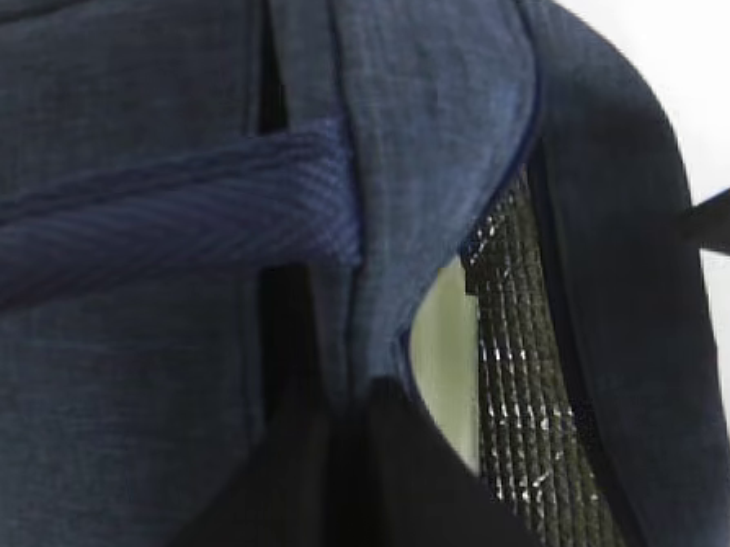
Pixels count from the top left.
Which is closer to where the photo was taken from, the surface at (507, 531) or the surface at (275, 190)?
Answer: The surface at (507, 531).
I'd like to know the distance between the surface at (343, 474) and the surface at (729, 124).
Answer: ~0.476 metres.
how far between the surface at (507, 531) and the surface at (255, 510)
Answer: ~0.025 metres.
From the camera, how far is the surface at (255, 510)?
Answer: ~0.081 metres.
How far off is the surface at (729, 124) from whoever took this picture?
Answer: ~0.506 metres.
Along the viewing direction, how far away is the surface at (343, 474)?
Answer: ~0.105 metres.
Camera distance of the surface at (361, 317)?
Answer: ~0.107 metres.
